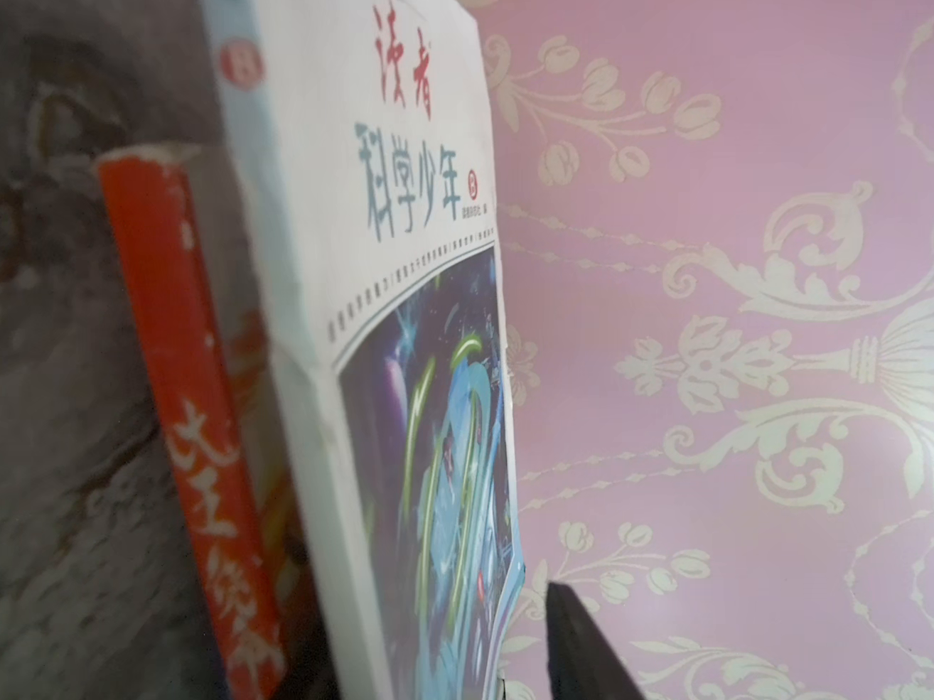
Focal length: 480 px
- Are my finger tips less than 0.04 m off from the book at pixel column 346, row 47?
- no
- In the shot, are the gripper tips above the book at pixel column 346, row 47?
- no
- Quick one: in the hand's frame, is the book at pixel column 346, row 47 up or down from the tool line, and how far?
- 0.092 m up
